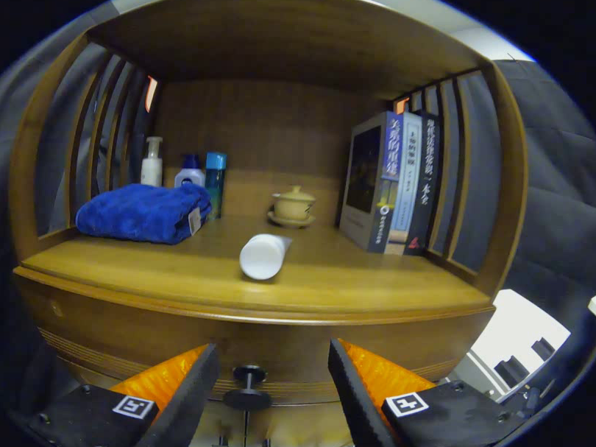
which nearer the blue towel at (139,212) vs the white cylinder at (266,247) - the white cylinder
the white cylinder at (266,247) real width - 0.037 meters
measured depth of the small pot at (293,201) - 0.438 meters
